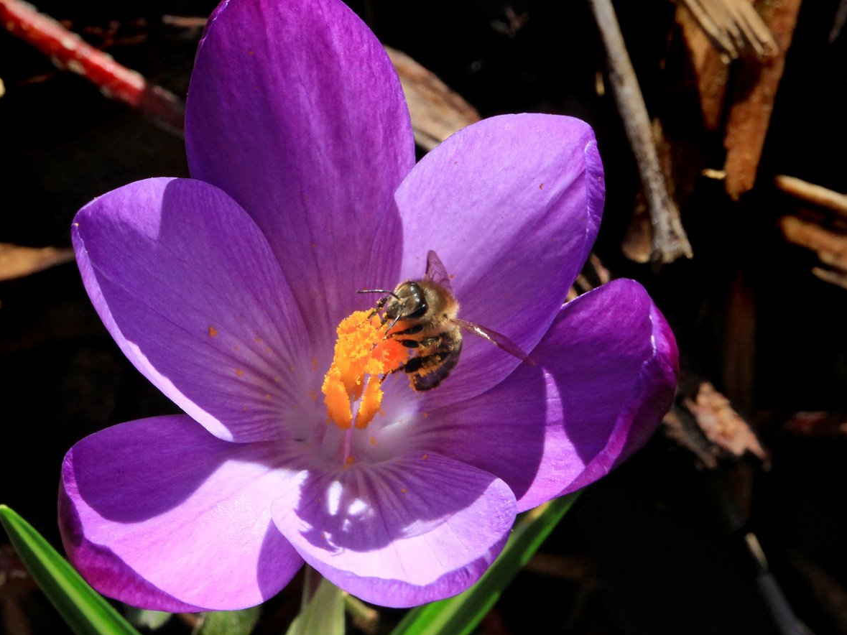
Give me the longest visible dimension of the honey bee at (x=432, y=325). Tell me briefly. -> Best guess, 1.5 cm.
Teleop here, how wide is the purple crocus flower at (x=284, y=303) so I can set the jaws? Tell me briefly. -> It measures about 6.1 cm.
